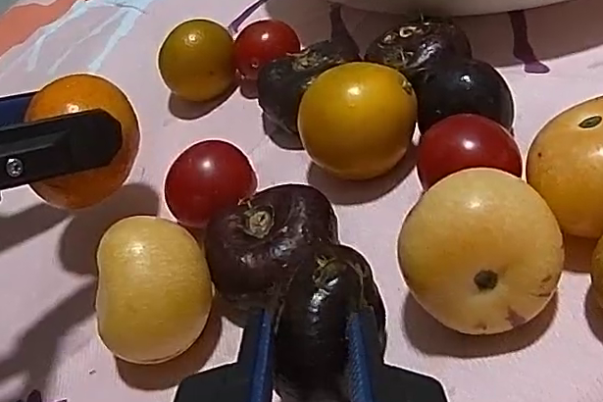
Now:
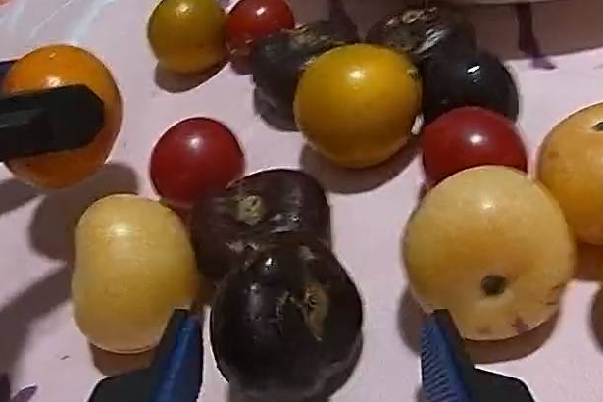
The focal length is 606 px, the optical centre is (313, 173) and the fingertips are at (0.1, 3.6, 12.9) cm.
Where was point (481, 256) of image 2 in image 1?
[471, 254]
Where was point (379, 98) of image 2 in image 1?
[376, 112]
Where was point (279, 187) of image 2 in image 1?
[287, 202]
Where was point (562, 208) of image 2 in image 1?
[549, 204]
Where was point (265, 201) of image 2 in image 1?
[273, 215]
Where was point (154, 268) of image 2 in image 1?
[171, 283]
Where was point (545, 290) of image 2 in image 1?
[536, 283]
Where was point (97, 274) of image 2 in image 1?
[118, 291]
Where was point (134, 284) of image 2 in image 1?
[153, 300]
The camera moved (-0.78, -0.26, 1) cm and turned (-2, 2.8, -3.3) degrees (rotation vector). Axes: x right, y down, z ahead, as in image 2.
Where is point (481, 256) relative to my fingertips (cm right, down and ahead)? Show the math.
In image 1: (471, 254)
Lens distortion: small
Corrected for the turn = (471, 254) rotated by (2, -2.8, 3.3) degrees = (435, 240)
Disparity in x = 435 - 481 = -46 px
Pixels from centre = 435 - 313 = 122 px
Depth = (focal length * move right - pixels from centre * move ahead) / disparity = (606 * (-0.78) - 122 * 1) / (-46) = (-472.68 - 122) / (-46) = -594.68 / (-46) = 12.9 cm
Right of the camera = (x - centre x) * depth / focal length = (481 - 313) * 12.9 / 606 = 3.6 cm
Down from the camera = (y - centre y) * depth / focal length = (256 - 173) * 12.9 / 606 = 1.8 cm
From the fingertips = (right, down, depth) - fingertips = (3.6, 1.8, 12.9) - (0.1, 3.6, 12.9) = (3.5, -1.8, 0.0) cm
Between the fingers? maybe
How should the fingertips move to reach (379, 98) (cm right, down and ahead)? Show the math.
In image 1: (376, 112)
Lens distortion: small
Corrected for the turn = (376, 112) rotated by (2, -2.8, 3.3) degrees = (350, 94)
Disparity in x = 350 - 379 = -29 px
Pixels from centre = 350 - 313 = 37 px
Depth = (focal length * move right - pixels from centre * move ahead) / disparity = (606 * (-0.78) - 37 * 1) / (-29) = (-472.68 - 37) / (-29) = -509.68 / (-29) = 17.6 cm
Right of the camera = (x - centre x) * depth / focal length = (379 - 313) * 17.6 / 606 = 1.9 cm
Down from the camera = (y - centre y) * depth / focal length = (98 - 173) * 17.6 / 606 = -2.2 cm
From the fingertips = (right, down, depth) - fingertips = (1.9, -2.2, 17.6) - (0.1, 3.6, 12.9) = (1.8, -5.8, 4.7) cm
Between the fingers? no
